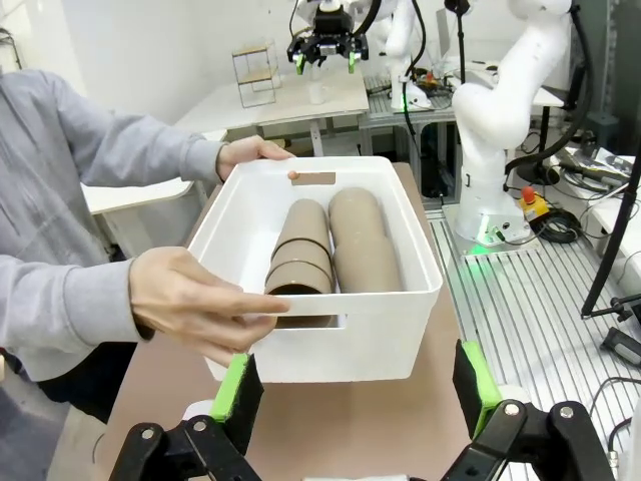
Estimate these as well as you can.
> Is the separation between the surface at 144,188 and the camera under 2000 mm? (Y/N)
Y
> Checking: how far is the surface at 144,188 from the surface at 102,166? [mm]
703 mm
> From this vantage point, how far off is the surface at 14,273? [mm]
286 mm
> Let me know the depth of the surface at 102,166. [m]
0.568 m
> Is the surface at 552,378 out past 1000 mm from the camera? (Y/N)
N
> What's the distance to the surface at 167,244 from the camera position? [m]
2.308 m
